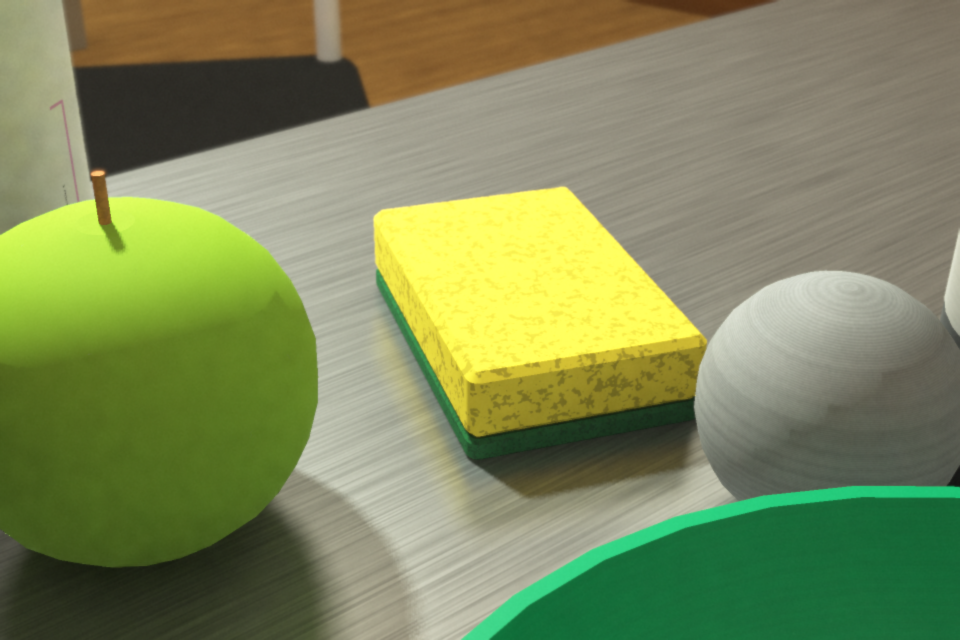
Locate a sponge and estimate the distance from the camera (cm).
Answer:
[533,322], 30.8 cm

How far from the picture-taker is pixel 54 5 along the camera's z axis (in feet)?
1.04

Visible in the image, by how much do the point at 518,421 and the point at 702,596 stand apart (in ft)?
0.33

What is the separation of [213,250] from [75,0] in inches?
110.93

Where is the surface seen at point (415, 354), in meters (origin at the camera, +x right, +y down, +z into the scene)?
(-0.017, 0.009, 0.336)

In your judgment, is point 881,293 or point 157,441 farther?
point 881,293

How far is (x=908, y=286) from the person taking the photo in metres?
0.38

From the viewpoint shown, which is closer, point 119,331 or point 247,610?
point 119,331

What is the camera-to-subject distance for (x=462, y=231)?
13.80 inches

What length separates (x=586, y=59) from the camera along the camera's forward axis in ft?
1.81

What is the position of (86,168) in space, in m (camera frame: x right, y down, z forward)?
(-0.107, -0.041, 0.344)

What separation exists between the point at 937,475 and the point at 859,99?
29.4cm

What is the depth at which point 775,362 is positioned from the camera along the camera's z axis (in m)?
0.25

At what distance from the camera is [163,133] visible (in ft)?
4.12

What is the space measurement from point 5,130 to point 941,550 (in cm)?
23.1

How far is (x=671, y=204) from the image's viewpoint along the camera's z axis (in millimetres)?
424

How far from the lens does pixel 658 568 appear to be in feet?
0.65

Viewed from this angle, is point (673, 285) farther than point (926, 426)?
Yes
